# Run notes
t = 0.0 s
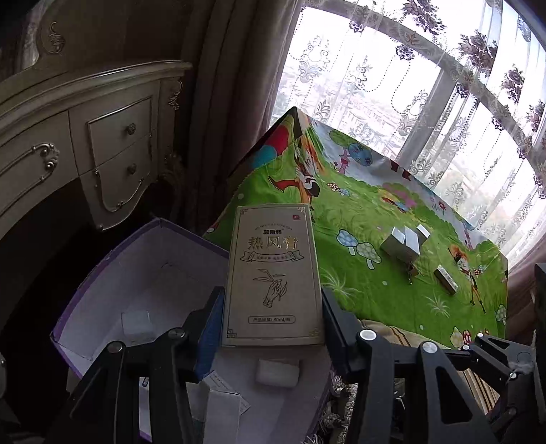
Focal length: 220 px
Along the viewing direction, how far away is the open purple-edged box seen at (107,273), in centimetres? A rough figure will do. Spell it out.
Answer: Twenty-two centimetres.
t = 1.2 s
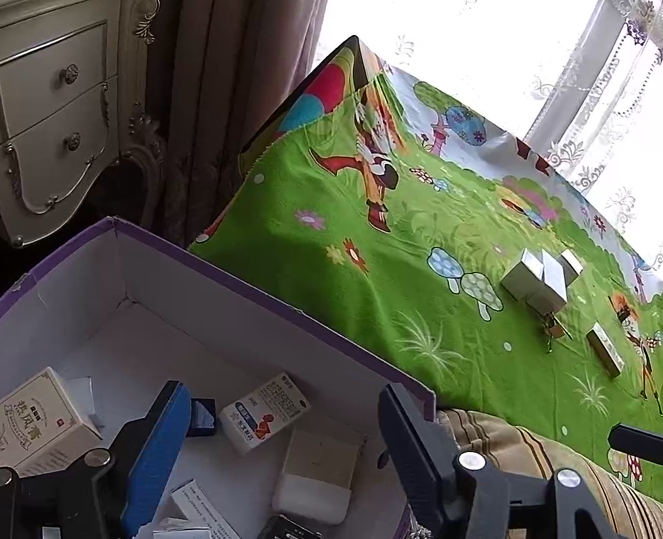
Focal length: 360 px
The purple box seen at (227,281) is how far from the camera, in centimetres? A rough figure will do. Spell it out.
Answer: Twenty-six centimetres.
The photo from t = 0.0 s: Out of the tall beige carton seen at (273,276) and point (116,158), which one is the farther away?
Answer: Point (116,158).
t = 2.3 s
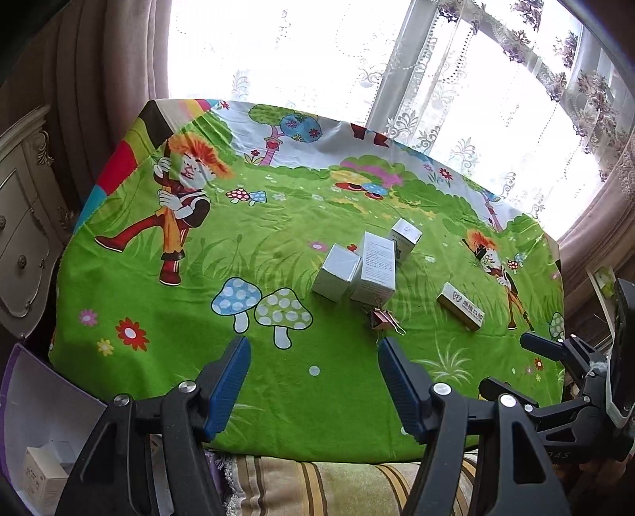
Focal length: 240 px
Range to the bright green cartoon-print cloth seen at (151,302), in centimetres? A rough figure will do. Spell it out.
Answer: Twenty-one centimetres.
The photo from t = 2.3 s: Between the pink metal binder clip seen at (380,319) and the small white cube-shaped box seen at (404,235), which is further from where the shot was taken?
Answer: The small white cube-shaped box.
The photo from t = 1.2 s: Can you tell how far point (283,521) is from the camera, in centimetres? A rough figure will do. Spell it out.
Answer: Twenty-two centimetres.
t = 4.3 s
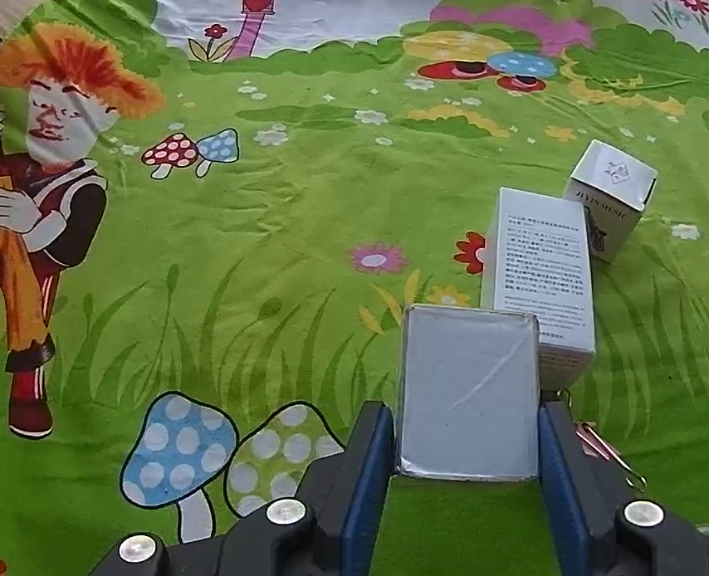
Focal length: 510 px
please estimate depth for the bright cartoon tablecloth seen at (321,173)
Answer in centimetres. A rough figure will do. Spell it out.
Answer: Twenty-eight centimetres.
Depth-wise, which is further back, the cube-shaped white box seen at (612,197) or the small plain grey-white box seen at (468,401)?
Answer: The cube-shaped white box.
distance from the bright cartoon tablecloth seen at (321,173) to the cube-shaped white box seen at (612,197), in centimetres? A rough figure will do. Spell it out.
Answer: Sixteen centimetres.
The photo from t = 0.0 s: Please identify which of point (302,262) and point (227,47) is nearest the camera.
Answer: Point (302,262).
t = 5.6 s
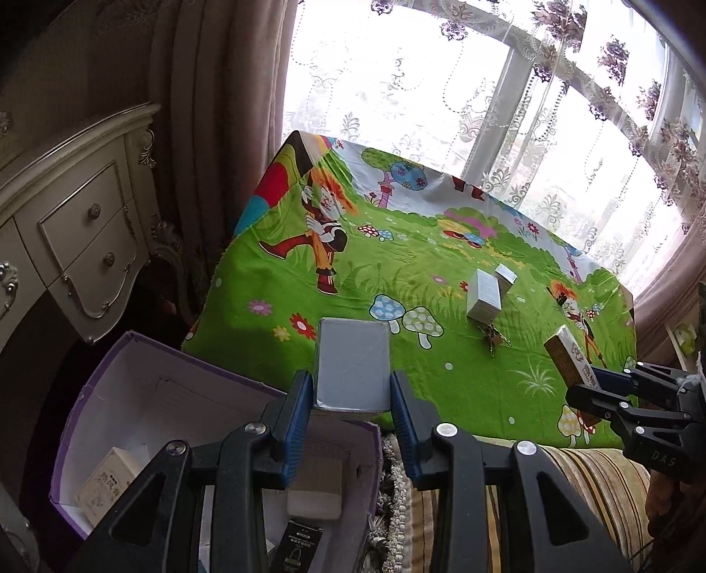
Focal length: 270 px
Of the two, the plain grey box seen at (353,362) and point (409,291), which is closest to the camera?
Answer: The plain grey box seen at (353,362).
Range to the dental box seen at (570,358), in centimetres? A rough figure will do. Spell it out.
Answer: Fourteen centimetres.
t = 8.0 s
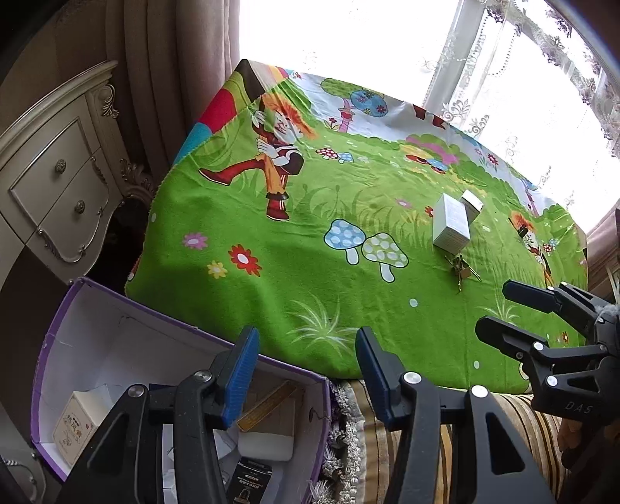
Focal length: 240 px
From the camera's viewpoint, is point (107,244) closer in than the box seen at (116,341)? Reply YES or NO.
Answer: NO.
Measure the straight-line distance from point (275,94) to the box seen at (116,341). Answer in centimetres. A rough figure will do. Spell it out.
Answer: Forty-seven centimetres.
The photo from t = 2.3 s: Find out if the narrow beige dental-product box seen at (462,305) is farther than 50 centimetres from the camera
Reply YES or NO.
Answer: NO.
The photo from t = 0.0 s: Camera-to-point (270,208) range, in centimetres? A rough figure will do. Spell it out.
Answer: Fifteen centimetres.
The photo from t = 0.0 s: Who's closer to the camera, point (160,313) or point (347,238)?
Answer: Point (160,313).
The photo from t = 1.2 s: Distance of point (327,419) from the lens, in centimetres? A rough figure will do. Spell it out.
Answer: Thirty-one centimetres.
